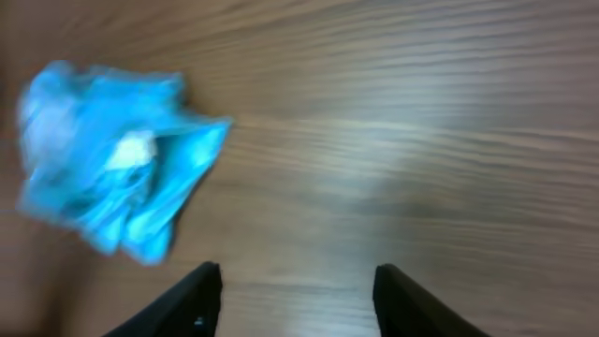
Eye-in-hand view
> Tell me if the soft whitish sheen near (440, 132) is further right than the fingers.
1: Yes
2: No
1
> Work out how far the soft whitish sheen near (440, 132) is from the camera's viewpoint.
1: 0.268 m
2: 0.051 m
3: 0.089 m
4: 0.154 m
1
